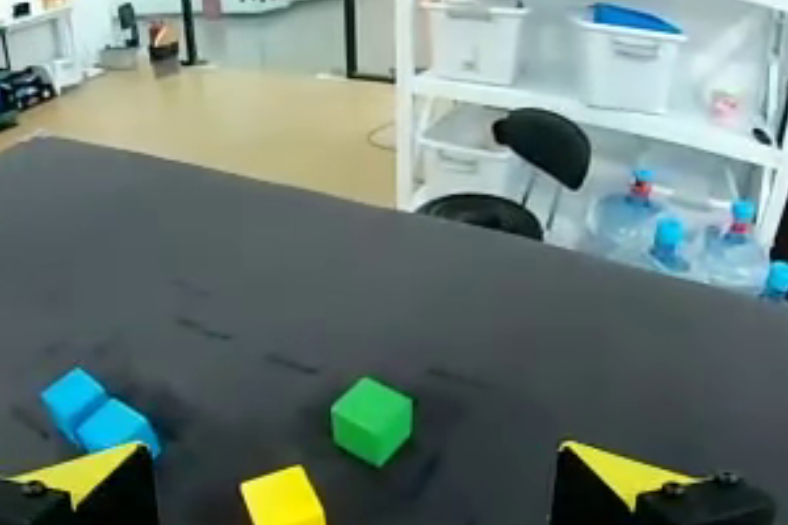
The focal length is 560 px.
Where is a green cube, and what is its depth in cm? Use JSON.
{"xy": [371, 413], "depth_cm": 26.9}
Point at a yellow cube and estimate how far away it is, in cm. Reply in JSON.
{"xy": [284, 505], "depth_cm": 22.2}
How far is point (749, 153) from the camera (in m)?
1.183
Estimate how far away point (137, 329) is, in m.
0.369
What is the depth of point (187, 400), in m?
0.314
